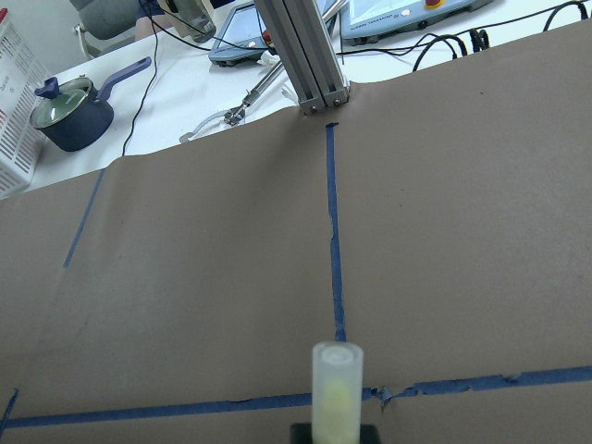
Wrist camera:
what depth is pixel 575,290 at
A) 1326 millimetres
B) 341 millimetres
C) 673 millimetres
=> B
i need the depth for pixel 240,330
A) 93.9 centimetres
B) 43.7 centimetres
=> B
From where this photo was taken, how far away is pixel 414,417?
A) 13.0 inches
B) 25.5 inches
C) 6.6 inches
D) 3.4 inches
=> A
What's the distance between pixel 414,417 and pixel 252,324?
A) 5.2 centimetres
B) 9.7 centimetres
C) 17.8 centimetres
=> C
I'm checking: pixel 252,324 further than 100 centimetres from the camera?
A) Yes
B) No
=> B
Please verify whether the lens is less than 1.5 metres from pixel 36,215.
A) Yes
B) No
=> A
